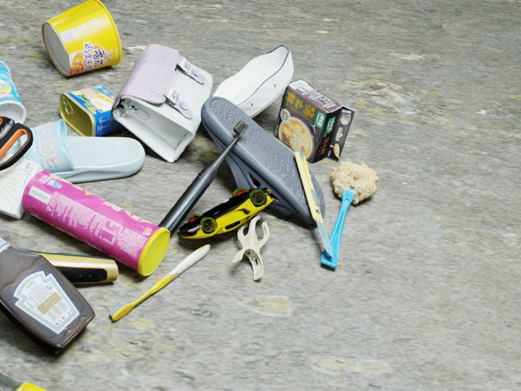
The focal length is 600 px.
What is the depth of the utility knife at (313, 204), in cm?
93.1
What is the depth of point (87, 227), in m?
0.808
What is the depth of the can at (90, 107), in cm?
105.9
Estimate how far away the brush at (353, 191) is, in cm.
97.0
